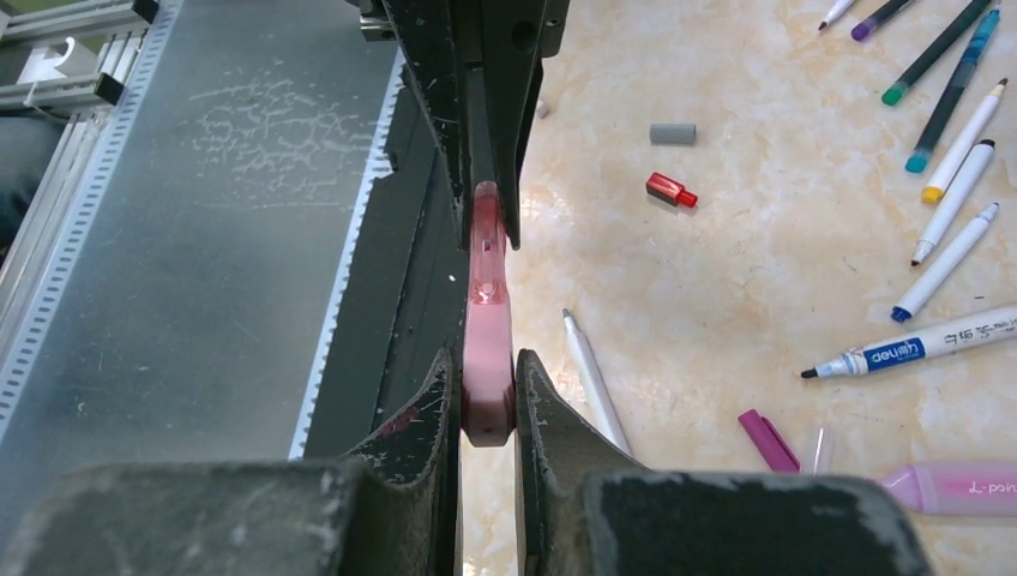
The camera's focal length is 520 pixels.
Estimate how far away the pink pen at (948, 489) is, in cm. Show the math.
Physical size ~ 2.4 cm
Edge pixels: (948, 462), (948, 514)
Size in pixels = 514 - 462 = 52 px
Depth = focal length * physical size / size in pixels = 520 * 2.4 / 52 = 24.0 cm
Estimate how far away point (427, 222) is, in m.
0.411
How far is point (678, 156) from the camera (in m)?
0.362
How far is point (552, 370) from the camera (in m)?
0.345
